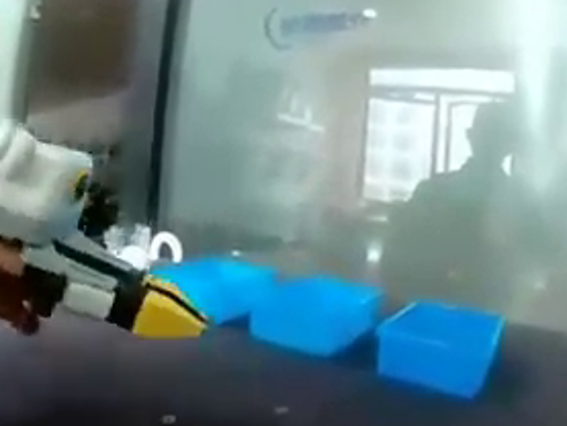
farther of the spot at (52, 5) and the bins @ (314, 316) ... spot at (52, 5)
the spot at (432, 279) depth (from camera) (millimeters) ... 725
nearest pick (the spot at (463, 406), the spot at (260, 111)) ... spot at (463, 406)
